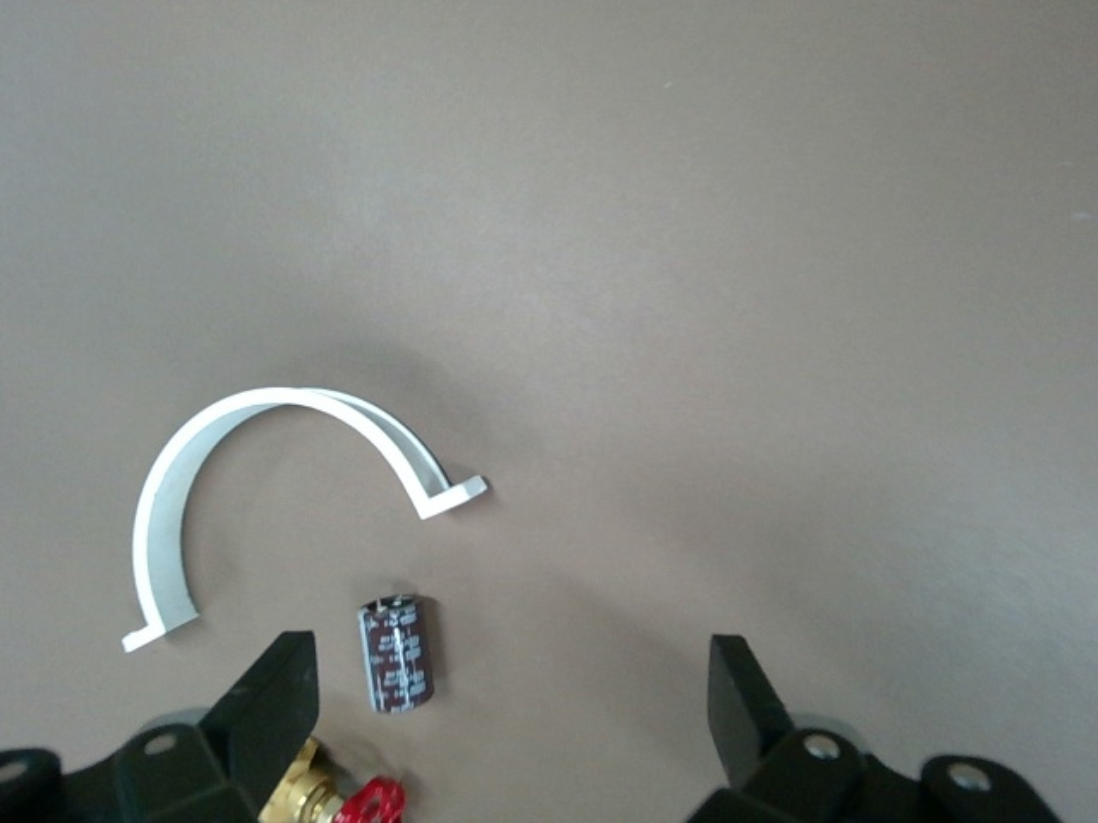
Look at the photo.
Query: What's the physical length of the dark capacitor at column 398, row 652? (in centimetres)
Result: approx. 5.2 cm
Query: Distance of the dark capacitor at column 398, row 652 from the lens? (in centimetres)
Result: approx. 30.1 cm
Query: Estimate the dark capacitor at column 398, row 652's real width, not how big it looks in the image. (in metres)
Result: approx. 0.028 m
